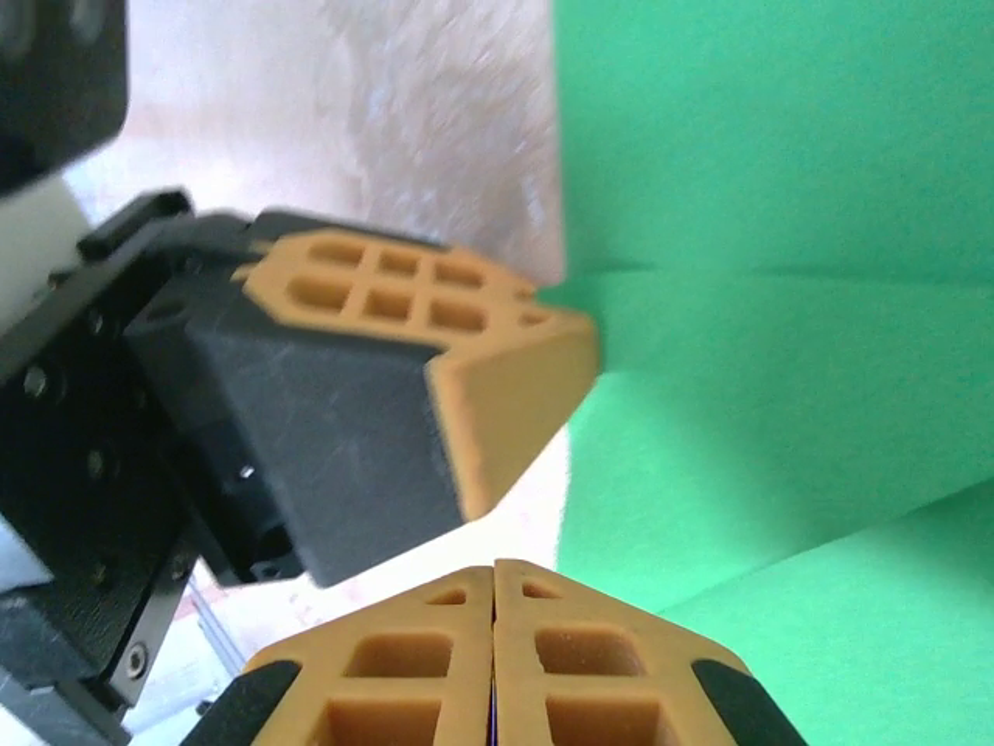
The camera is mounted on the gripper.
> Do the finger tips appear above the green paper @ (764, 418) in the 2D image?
No.
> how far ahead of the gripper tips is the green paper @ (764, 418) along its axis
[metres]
0.017 metres or so.
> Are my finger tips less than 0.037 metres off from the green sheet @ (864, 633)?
no
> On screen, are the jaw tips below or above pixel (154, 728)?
In the shot, the jaw tips are above pixel (154, 728).
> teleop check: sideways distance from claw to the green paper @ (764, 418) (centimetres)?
Maybe 4.4 centimetres to the right.
